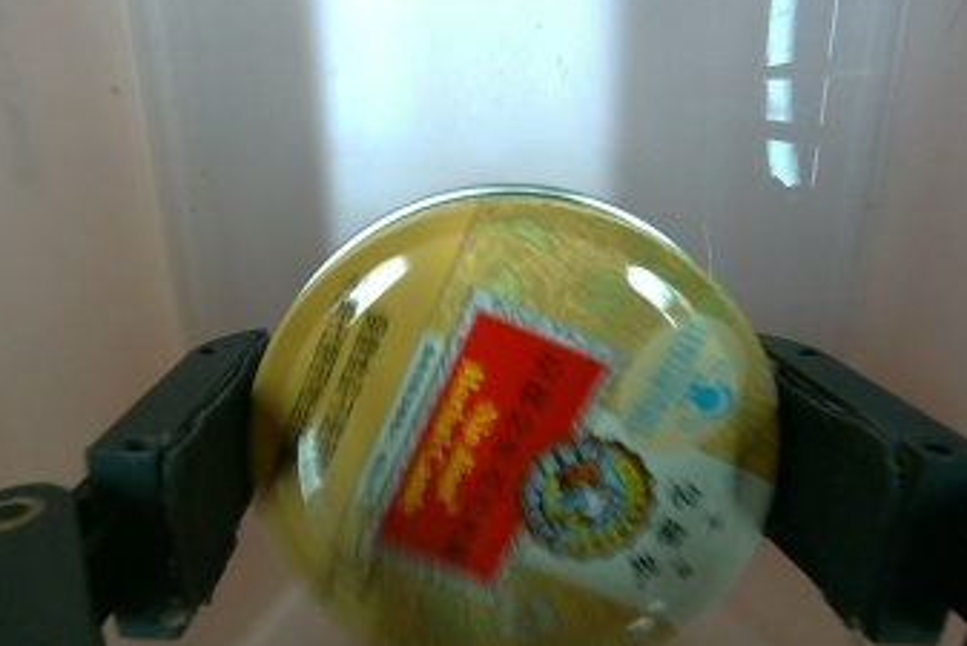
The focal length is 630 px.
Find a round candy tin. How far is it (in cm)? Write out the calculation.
Position in the image: (515, 434)
Opposite edges: (253, 427), (776, 427)
Apparent size = 776 - 253 = 523 px
Actual size ≈ 6.2 cm
Distance = focal length × actual size / apparent size = 630 × 6.2 / 523 = 7.5 cm
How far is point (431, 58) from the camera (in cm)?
11.9
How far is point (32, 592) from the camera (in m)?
0.052
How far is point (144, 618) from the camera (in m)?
0.068
